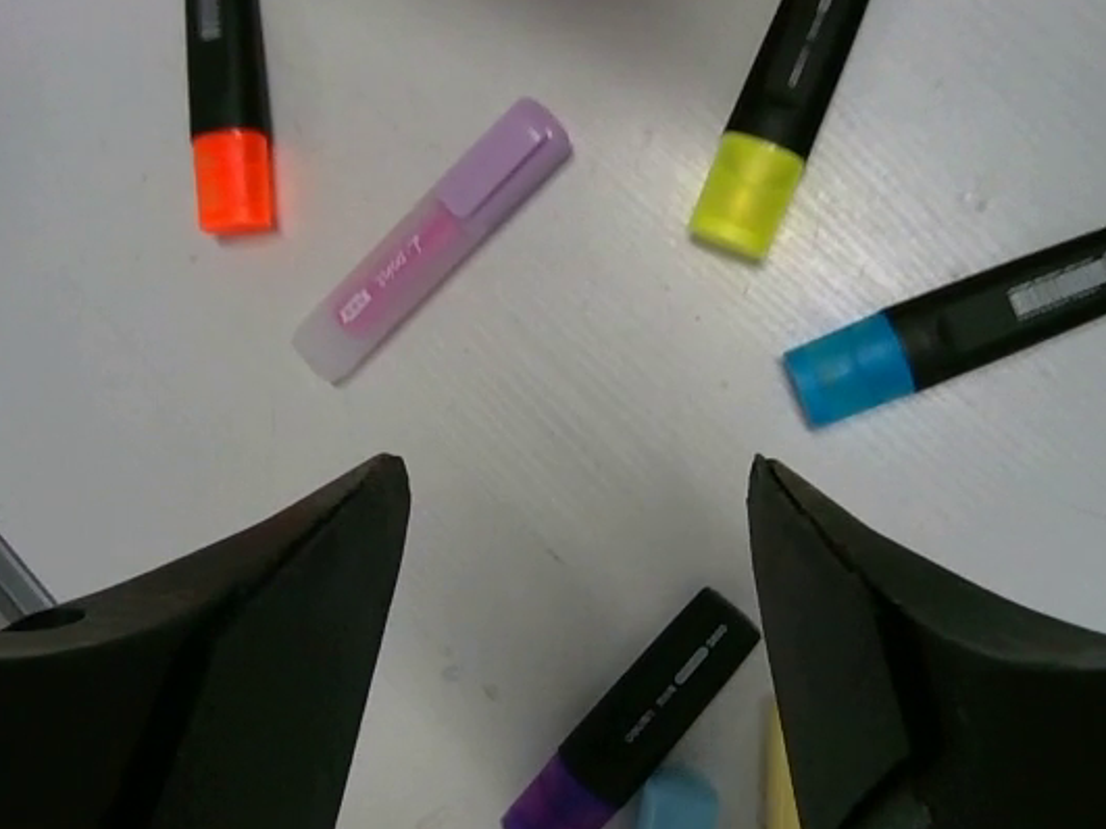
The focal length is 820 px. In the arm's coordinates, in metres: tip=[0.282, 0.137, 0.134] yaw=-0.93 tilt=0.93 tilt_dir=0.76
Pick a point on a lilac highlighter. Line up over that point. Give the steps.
Lilac highlighter: at (523, 148)
Where the gripper would land: (652, 447)
Error right in the picture ≈ -0.040 m
Error up in the picture ≈ 0.097 m
Picture right, in the arm's axes = (cos(yaw), sin(yaw)) = (cos(-0.93), sin(-0.93)) = (0.598, -0.802)
Picture up, in the arm's axes = (-sin(yaw), cos(yaw)) = (0.802, 0.598)
Move = error right × picture right + error up × picture up = -0.040 × (0.598, -0.802) + 0.097 × (0.802, 0.598) = (0.054, 0.090) m
New position = tip + move = (0.282, 0.137) + (0.054, 0.090) = (0.336, 0.227) m
Length of the move = √(0.054² + 0.090²) = 0.105 m
Already lined up (within 0.02 m)? 0.105 ≥ 0.02, so no
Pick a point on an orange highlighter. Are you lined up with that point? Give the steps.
Orange highlighter: at (228, 71)
Where the gripper would land: (652, 447)
Error right in the picture ≈ -0.147 m
Error up in the picture ≈ 0.129 m
Picture right, in the arm's axes = (cos(yaw), sin(yaw)) = (cos(-0.93), sin(-0.93)) = (0.598, -0.802)
Picture up, in the arm's axes = (-sin(yaw), cos(yaw)) = (0.802, 0.598)
Move = error right × picture right + error up × picture up = -0.147 × (0.598, -0.802) + 0.129 × (0.802, 0.598) = (0.016, 0.195) m
New position = tip + move = (0.282, 0.137) + (0.016, 0.195) = (0.298, 0.332) m
Length of the move = √(0.016² + 0.195²) = 0.196 m
Lined up (within 0.02 m)? 0.196 ≥ 0.02, so no
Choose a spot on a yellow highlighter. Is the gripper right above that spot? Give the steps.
Yellow highlighter: at (773, 123)
Where the gripper would land: (652, 447)
Error right in the picture ≈ 0.039 m
Error up in the picture ≈ 0.101 m
Picture right, in the arm's axes = (cos(yaw), sin(yaw)) = (cos(-0.93), sin(-0.93)) = (0.598, -0.802)
Picture up, in the arm's axes = (-sin(yaw), cos(yaw)) = (0.802, 0.598)
Move = error right × picture right + error up × picture up = 0.039 × (0.598, -0.802) + 0.101 × (0.802, 0.598) = (0.104, 0.029) m
New position = tip + move = (0.282, 0.137) + (0.104, 0.029) = (0.386, 0.166) m
Length of the move = √(0.104² + 0.029²) = 0.108 m
Lined up (within 0.02 m)? 0.108 ≥ 0.02, so no
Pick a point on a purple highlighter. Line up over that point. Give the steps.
Purple highlighter: at (613, 752)
Where the gripper would land: (652, 447)
Error right in the picture ≈ -0.010 m
Error up in the picture ≈ -0.096 m
Picture right, in the arm's axes = (cos(yaw), sin(yaw)) = (cos(-0.93), sin(-0.93)) = (0.598, -0.802)
Picture up, in the arm's axes = (-sin(yaw), cos(yaw)) = (0.802, 0.598)
Move = error right × picture right + error up × picture up = -0.010 × (0.598, -0.802) + (-0.096) × (0.802, 0.598) = (-0.083, -0.049) m
New position = tip + move = (0.282, 0.137) + (-0.083, -0.049) = (0.199, 0.088) m
Length of the move = √((-0.083)² + (-0.049)²) = 0.096 m
Already lined up (within 0.02 m)? 0.096 ≥ 0.02, so no
